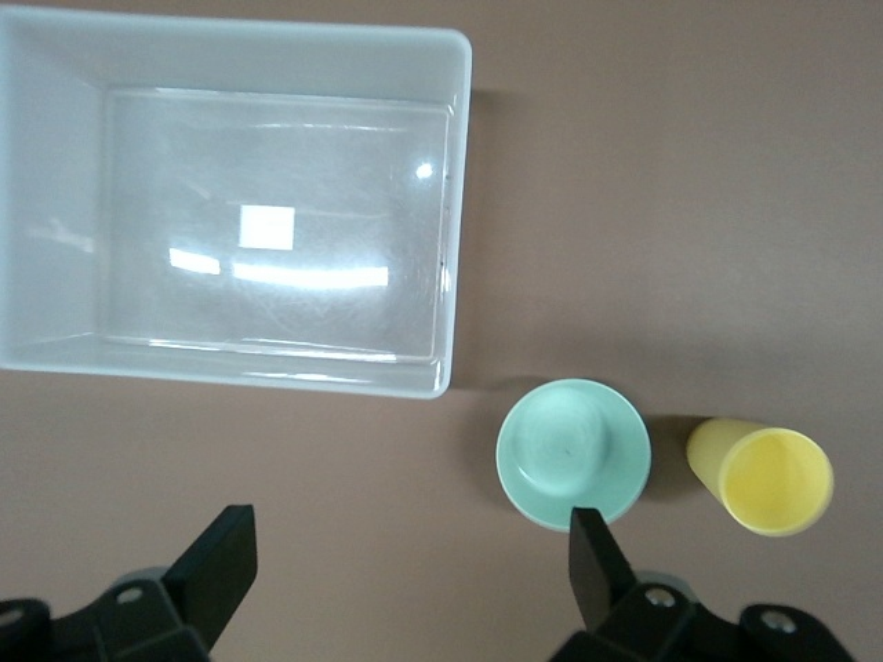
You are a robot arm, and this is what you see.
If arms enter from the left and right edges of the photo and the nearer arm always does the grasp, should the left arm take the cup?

no

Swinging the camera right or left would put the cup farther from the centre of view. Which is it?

left

